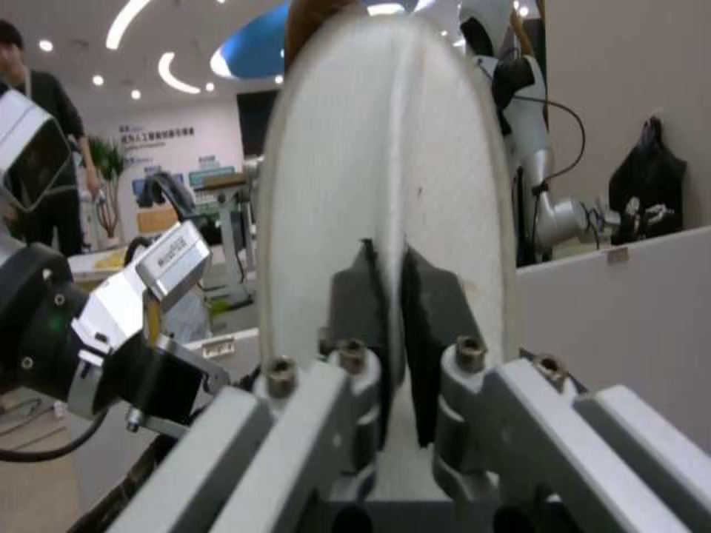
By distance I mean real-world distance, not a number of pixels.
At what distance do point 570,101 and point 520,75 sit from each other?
0.930 metres

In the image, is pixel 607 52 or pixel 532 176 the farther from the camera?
pixel 607 52

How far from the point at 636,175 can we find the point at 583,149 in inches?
13.31

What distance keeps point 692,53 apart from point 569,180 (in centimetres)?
63.2

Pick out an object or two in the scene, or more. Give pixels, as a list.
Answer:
- slipper (385, 171)

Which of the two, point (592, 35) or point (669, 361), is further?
point (592, 35)

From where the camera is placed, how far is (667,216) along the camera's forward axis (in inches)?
45.98

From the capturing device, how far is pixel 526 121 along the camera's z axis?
1.034 m

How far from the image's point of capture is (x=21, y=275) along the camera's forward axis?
19.3cm

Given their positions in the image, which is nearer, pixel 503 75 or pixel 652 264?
pixel 652 264

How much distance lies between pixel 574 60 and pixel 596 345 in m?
1.461

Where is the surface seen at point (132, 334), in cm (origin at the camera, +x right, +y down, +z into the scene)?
(-13.4, 3.0, 21.5)

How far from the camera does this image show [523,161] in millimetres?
1034

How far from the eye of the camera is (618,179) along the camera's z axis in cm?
147.1

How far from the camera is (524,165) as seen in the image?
103.0 cm

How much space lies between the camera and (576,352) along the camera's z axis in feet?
2.075

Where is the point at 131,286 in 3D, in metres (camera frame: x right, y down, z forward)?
(-0.144, 0.009, 0.229)

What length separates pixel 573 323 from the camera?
624mm
